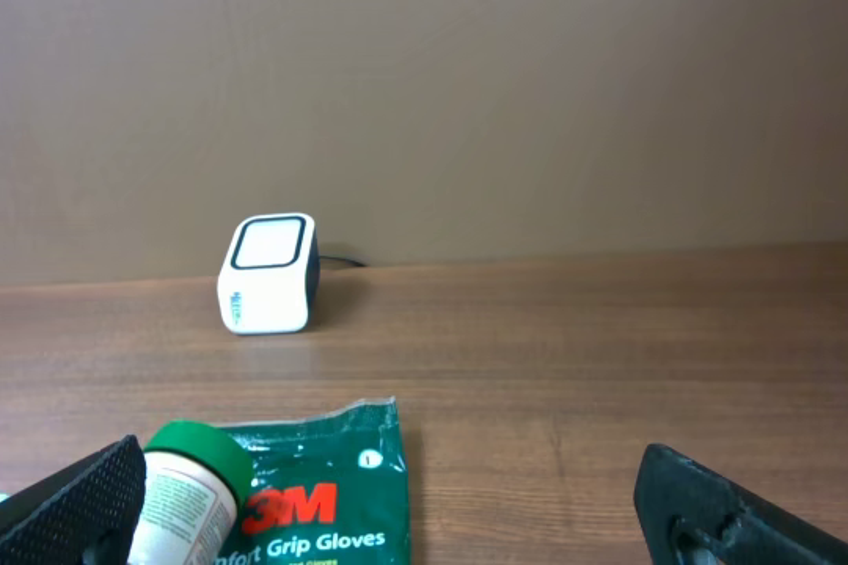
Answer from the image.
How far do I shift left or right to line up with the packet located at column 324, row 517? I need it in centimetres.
left: 3.9 cm
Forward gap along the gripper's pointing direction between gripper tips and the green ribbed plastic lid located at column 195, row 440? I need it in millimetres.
146 mm
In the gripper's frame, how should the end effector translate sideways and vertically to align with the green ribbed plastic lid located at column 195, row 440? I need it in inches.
left: 4.3 in / down: 4.9 in
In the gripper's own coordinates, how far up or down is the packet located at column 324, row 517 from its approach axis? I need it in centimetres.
down: 17.2 cm
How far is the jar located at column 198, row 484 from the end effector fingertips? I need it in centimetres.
20.8 cm
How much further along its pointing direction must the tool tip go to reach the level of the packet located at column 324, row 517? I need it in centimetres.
13.6 cm
